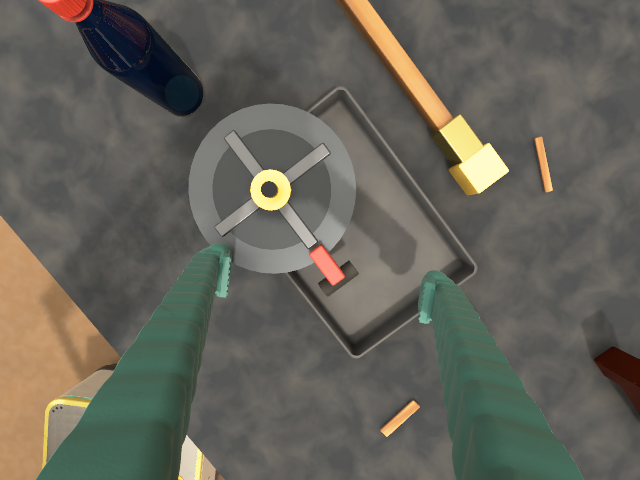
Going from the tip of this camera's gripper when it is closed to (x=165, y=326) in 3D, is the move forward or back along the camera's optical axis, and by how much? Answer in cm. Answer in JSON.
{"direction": "back", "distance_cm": 18.5}

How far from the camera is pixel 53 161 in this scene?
0.362 meters

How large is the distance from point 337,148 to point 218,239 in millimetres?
152

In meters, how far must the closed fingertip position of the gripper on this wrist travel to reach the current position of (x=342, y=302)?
0.080

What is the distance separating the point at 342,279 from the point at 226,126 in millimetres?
192

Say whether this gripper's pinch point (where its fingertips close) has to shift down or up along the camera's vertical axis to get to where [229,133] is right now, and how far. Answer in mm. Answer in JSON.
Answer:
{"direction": "up", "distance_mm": 146}

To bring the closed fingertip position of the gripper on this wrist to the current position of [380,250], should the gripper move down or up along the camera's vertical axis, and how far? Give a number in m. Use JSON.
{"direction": "up", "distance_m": 0.027}

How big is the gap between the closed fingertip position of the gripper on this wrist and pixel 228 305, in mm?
150

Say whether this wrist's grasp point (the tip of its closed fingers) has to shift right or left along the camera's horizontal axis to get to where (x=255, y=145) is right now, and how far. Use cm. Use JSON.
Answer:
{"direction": "left", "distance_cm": 6.9}

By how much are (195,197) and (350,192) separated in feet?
0.517

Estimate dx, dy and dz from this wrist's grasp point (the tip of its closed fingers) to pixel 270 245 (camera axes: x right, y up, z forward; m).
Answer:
(-0.056, 0.035, -0.003)

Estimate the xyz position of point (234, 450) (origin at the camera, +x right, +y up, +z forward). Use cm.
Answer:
(-11.5, -28.3, 39.1)

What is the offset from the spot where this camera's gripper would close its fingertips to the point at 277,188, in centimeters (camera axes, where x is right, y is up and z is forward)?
(-4.6, 9.0, -2.0)

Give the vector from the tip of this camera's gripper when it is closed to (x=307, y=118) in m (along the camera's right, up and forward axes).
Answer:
(-0.018, 0.160, -0.013)

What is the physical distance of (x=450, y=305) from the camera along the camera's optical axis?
0.662 feet

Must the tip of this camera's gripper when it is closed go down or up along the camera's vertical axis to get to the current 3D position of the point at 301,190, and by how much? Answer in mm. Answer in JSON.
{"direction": "up", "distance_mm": 90}

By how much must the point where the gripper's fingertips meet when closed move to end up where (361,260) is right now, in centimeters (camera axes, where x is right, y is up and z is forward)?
(4.6, 1.5, 6.2)

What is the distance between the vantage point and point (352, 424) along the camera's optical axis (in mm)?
385

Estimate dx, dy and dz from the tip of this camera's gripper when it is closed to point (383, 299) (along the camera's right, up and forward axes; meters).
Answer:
(0.074, -0.034, 0.065)

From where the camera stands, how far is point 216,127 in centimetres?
28.9
